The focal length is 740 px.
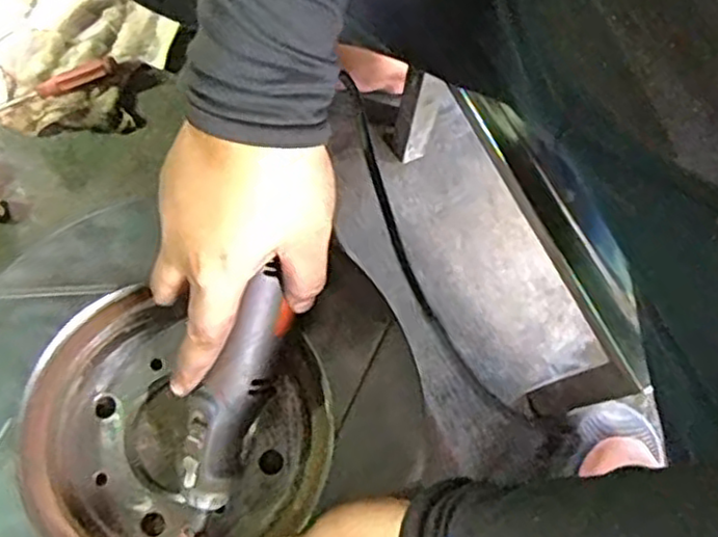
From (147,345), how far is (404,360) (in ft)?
0.499

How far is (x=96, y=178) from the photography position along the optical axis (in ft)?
1.526

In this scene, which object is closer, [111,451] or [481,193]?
[111,451]

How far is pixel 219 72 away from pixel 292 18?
0.122 feet

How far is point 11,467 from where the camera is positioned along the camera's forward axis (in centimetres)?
37.8

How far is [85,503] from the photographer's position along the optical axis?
0.405 metres

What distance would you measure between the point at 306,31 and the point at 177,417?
24.2 cm

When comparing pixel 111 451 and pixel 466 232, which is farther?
pixel 466 232

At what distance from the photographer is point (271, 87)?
0.965 ft

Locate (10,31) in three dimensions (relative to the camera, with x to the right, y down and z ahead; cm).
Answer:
(-23.6, -16.1, 48.2)

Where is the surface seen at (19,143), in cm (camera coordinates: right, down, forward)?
(-22.1, -8.1, 46.7)

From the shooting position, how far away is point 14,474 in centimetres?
37.8

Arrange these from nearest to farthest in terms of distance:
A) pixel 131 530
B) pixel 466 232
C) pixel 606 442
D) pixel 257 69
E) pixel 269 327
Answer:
pixel 257 69 → pixel 269 327 → pixel 131 530 → pixel 606 442 → pixel 466 232

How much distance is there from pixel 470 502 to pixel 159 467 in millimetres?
198

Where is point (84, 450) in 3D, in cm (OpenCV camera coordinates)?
(-15.4, 10.1, 41.3)

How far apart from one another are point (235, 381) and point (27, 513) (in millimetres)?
127

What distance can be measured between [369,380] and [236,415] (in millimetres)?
73

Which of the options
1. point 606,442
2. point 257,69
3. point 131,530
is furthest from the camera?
point 606,442

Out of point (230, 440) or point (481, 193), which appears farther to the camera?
point (481, 193)

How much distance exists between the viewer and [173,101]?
480 mm

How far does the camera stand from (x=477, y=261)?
71.3cm

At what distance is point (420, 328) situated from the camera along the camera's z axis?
68.7cm

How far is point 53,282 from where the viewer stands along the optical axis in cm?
40.0
